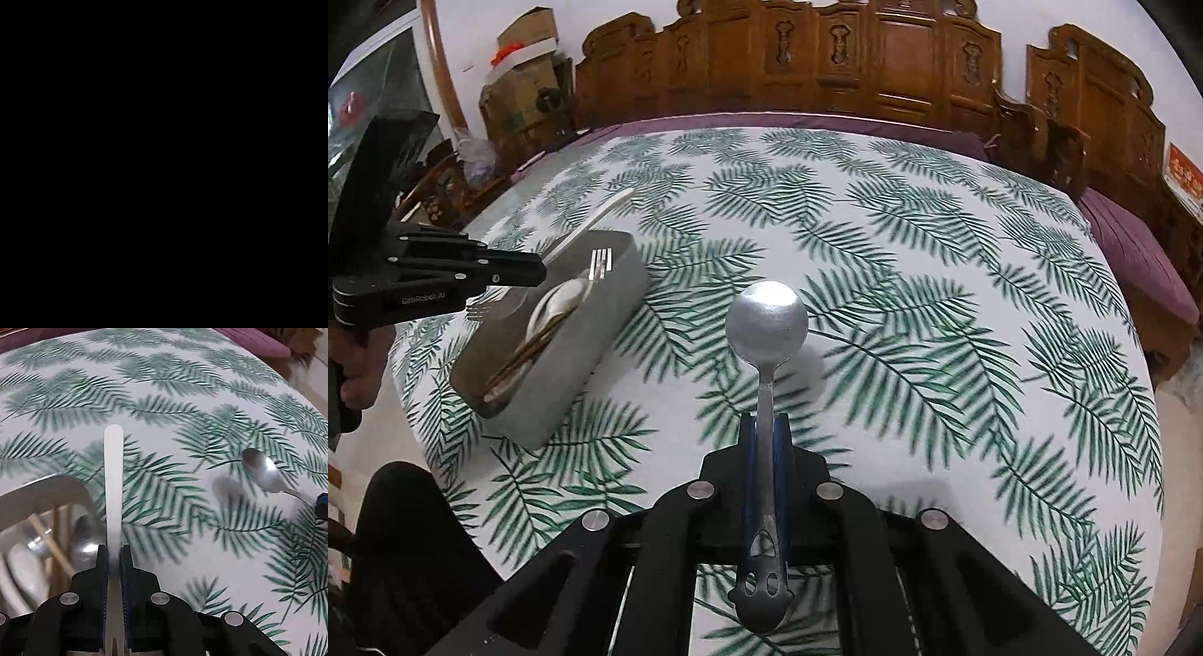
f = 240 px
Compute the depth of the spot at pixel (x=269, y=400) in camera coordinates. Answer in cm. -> approximately 42.8 centimeters
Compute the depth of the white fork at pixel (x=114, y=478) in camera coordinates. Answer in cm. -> approximately 14.1 centimeters
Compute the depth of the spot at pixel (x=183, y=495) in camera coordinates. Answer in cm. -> approximately 27.0 centimeters
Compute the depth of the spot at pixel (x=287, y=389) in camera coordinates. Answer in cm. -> approximately 48.2 centimeters
